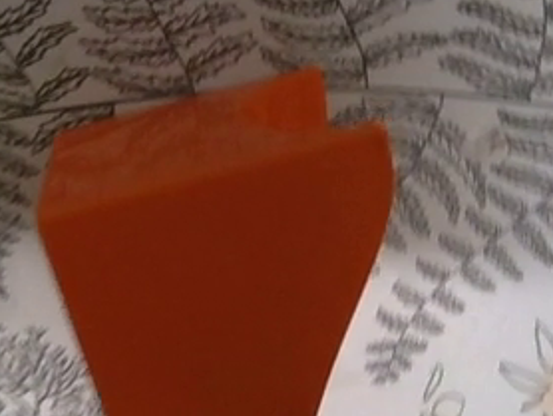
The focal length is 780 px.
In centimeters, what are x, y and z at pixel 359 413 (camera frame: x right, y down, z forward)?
(1.4, 3.5, 13.4)

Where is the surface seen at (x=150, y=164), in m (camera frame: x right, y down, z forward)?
(-0.014, -0.005, 0.086)

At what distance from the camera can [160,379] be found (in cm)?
8.7

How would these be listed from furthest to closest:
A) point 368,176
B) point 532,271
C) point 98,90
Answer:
point 532,271 → point 98,90 → point 368,176

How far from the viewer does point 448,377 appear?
135mm

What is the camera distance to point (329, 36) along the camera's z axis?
0.11 metres

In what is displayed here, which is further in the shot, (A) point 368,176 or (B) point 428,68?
(B) point 428,68

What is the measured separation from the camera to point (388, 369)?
0.432 ft

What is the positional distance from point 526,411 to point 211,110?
0.08m

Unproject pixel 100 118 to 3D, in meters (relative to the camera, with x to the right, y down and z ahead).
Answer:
(-0.025, -0.013, 0.107)

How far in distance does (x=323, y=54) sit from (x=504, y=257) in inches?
1.78

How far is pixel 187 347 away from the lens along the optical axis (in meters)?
0.09

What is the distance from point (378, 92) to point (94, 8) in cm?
4.2

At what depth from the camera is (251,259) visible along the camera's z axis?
0.08 metres

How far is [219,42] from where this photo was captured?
0.11 meters

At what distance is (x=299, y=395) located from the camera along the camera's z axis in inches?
3.61

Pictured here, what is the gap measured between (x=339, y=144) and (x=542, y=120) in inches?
2.01

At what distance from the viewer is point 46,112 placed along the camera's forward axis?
0.345 feet

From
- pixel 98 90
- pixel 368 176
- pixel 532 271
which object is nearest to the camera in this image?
pixel 368 176

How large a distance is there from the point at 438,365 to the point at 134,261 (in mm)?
70

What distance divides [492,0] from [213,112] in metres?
0.04

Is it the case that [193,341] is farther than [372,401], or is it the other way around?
[372,401]
